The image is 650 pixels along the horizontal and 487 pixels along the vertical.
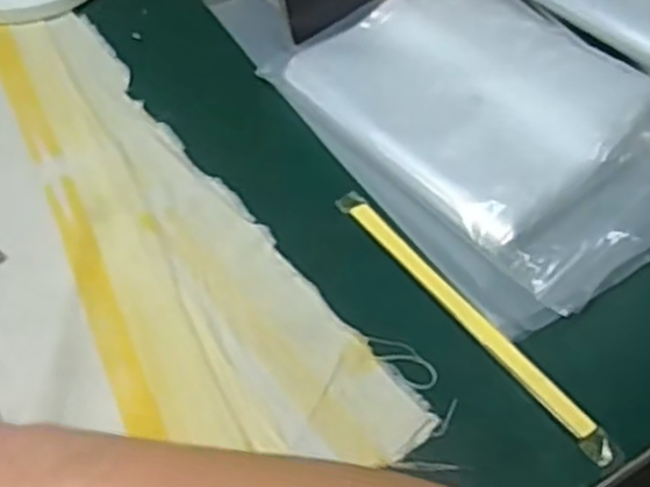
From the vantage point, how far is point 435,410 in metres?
0.42

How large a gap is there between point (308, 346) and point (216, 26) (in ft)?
0.84

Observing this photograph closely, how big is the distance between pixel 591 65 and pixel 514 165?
3.49 inches

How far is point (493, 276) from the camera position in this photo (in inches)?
17.94

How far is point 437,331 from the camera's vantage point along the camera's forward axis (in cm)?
44.3

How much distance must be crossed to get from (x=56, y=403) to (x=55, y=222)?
11.4 centimetres

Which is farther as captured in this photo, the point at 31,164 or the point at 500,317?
the point at 31,164

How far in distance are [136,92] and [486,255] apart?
247mm

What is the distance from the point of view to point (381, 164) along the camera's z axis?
1.656ft

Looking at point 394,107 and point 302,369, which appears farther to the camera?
point 394,107

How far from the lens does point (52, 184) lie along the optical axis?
1.657 ft

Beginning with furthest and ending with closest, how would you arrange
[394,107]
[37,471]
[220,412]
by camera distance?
1. [394,107]
2. [220,412]
3. [37,471]

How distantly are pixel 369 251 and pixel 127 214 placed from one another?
13.8 cm

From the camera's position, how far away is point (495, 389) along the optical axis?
425 millimetres

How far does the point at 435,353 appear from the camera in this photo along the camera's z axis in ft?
1.44

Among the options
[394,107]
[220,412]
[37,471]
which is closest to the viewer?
[37,471]

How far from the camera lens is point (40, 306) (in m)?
0.45

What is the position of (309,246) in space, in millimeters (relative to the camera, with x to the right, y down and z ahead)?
(-8, 2, 478)

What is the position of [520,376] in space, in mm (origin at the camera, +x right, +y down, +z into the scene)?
(96, 65, 426)

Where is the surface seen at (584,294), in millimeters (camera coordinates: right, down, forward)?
(133, 26, 440)

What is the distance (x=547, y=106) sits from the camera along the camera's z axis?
1.666 feet

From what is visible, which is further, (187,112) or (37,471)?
(187,112)

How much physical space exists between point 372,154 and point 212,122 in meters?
0.10
